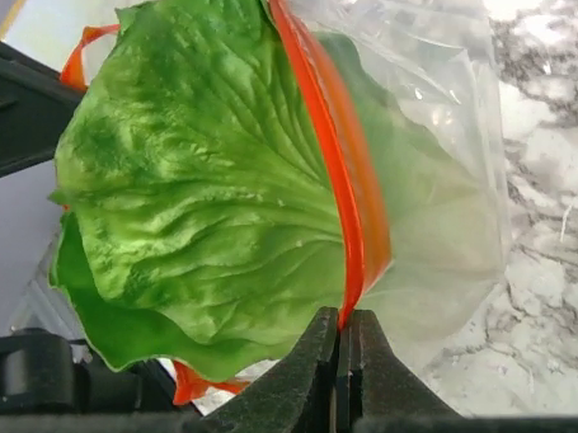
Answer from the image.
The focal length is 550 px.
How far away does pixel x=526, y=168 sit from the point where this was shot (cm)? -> 37.9 cm
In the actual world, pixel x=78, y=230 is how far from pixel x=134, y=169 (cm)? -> 3.1 cm
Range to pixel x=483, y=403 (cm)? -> 34.8 cm
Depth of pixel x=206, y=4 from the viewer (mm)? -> 176 mm
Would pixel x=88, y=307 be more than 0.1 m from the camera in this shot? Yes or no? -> yes
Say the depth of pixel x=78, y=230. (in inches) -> 7.3 in
